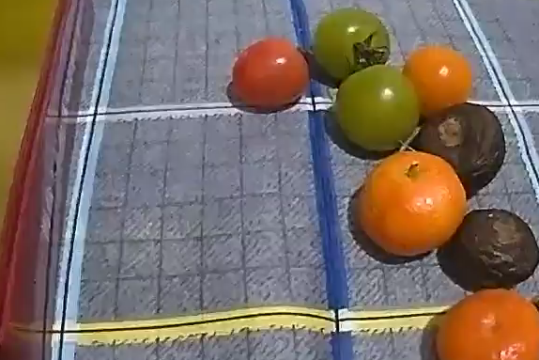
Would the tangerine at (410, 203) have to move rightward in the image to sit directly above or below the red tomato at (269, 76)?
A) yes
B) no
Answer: B)
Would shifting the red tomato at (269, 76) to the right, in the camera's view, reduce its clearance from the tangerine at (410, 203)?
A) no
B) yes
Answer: B)
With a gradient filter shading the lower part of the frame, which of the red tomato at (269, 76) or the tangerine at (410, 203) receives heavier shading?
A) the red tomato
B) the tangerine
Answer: B)
